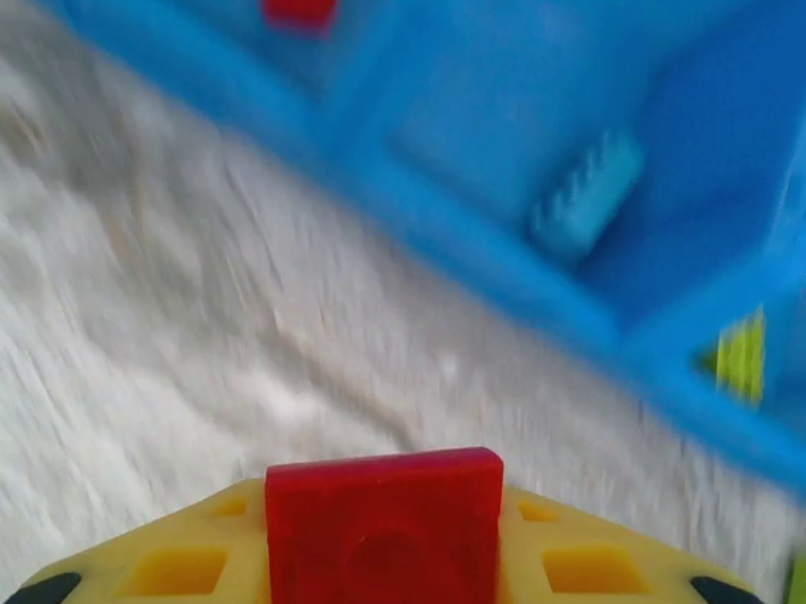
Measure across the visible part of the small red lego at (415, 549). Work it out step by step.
Physical size ≈ 2.8 cm
Edges: (270, 549), (498, 549)
Size in pixels = 498 − 270 = 228 px
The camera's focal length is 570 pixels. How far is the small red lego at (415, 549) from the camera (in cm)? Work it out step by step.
Depth = focal length × physical size ÷ size in pixels = 570 × 2.8 ÷ 228 = 7.0 cm
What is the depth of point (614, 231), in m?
0.282
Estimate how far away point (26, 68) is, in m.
0.231
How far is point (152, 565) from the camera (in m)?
0.065
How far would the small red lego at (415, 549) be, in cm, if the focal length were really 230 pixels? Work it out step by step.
Depth = focal length × physical size ÷ size in pixels = 230 × 2.8 ÷ 228 = 2.8 cm
